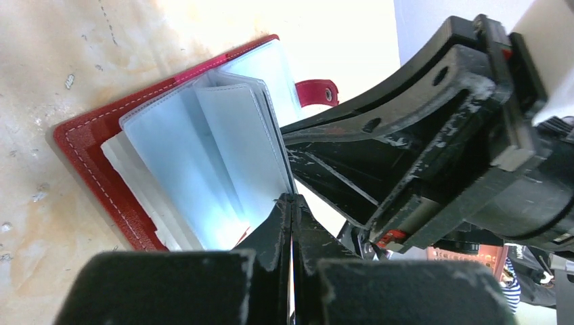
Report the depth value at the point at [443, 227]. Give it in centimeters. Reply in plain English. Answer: The distance from the camera to the point at [443, 227] is 12.6 centimeters.
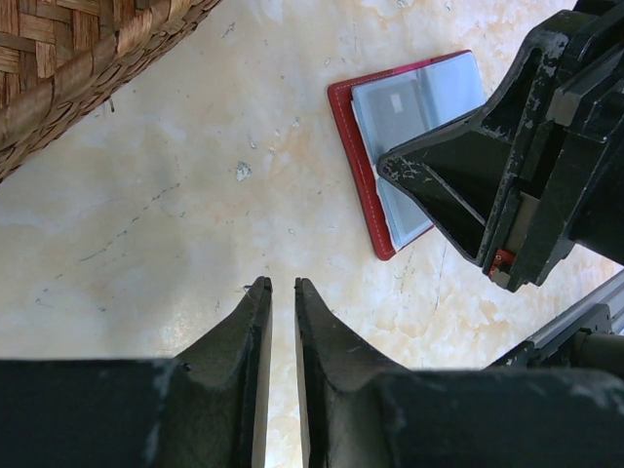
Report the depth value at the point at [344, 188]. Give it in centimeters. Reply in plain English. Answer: The distance from the camera to the point at [344, 188] is 23.5 centimeters.
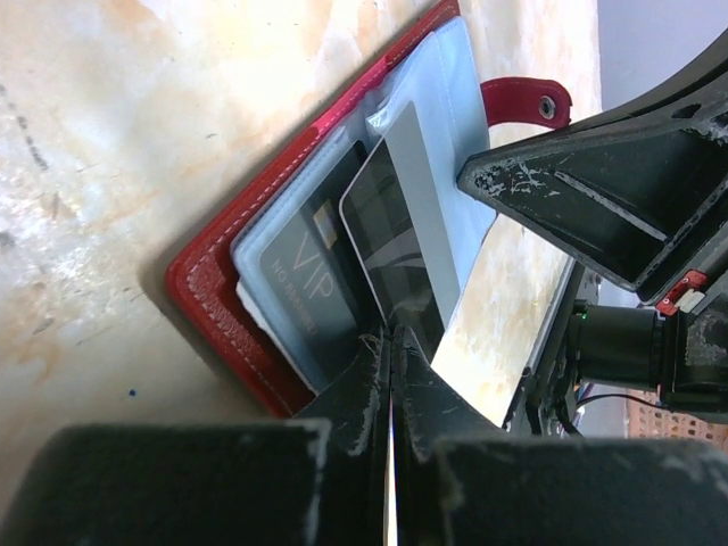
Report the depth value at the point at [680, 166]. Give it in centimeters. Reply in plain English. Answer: The distance from the camera to the point at [680, 166] is 17.0 centimeters.
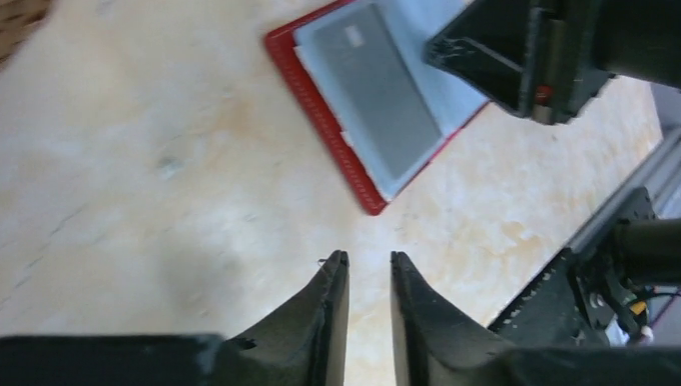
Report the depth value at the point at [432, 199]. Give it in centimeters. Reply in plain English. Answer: The distance from the camera to the point at [432, 199] is 26.3 centimeters.
